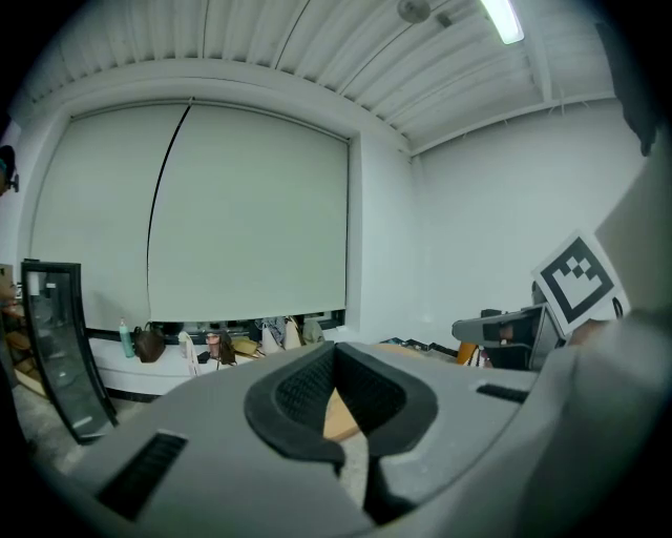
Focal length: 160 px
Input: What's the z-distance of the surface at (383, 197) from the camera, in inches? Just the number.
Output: 65.8
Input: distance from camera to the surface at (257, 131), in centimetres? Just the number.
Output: 112.9
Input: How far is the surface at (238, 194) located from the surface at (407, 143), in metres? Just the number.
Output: 2.402
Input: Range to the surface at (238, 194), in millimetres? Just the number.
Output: 1094
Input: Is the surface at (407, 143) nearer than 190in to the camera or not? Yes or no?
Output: yes
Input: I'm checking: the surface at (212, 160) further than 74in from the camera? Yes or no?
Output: no
